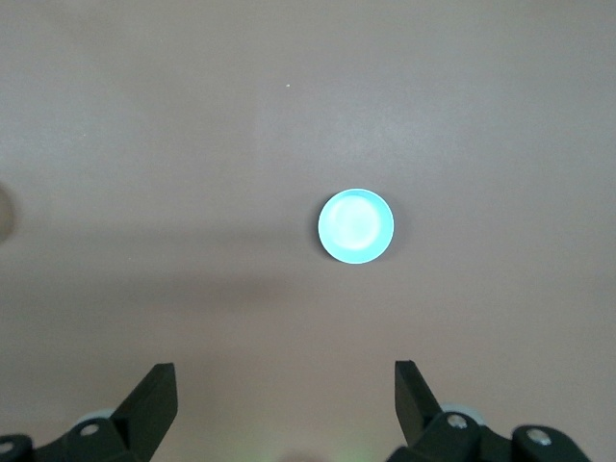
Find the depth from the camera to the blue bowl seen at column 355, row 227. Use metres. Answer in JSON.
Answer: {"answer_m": 0.606}
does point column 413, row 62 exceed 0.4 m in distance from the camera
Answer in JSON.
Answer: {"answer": true}
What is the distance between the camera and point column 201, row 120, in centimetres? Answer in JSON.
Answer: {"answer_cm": 60.2}
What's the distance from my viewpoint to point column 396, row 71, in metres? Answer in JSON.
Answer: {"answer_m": 0.587}
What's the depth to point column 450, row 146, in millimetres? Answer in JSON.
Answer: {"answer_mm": 606}
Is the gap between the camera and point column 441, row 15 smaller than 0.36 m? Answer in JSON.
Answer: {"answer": false}
